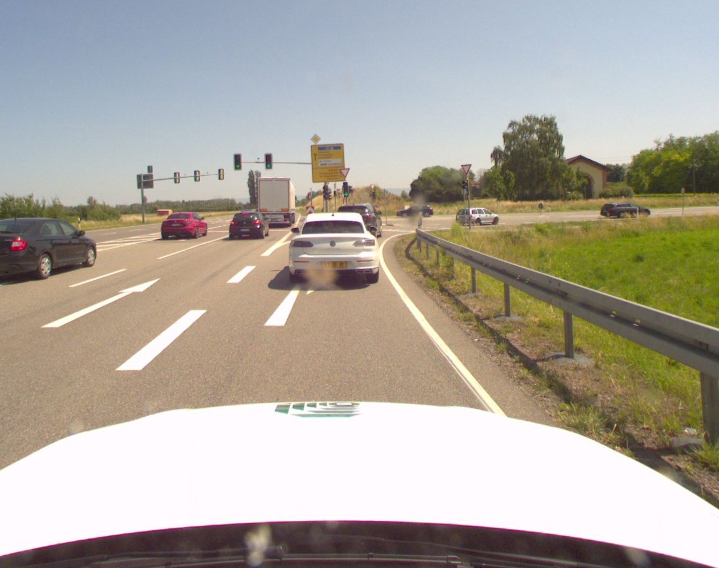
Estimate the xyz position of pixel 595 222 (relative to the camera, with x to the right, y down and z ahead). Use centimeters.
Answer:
(1960, -537, 4586)

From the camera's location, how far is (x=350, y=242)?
972 centimetres

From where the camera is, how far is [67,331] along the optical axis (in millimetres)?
6563

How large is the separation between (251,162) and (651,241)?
28.7 metres

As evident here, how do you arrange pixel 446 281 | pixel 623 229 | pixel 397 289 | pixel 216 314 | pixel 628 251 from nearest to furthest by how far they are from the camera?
pixel 216 314 < pixel 397 289 < pixel 446 281 < pixel 628 251 < pixel 623 229

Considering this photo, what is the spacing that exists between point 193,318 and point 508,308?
4451 mm

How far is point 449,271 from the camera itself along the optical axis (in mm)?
11795

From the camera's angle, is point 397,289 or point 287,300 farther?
point 397,289

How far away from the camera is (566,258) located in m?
28.9

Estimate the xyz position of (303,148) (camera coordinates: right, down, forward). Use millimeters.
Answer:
(-4637, -10610, 39843)

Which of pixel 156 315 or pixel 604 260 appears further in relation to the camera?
pixel 604 260

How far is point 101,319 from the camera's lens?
7.32 meters

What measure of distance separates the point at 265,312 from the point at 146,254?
39.9 feet

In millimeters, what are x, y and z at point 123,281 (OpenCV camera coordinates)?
(-5339, -56, 11279)

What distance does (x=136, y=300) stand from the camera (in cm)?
883

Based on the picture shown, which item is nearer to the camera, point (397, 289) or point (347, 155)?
point (397, 289)

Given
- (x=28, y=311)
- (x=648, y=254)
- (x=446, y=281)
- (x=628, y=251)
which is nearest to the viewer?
(x=28, y=311)

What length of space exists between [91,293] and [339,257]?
4.70 m

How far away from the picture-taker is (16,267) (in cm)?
1045

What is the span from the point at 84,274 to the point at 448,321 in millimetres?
9778

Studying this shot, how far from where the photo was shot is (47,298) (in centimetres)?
914

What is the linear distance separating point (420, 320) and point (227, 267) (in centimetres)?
773

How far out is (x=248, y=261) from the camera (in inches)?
586
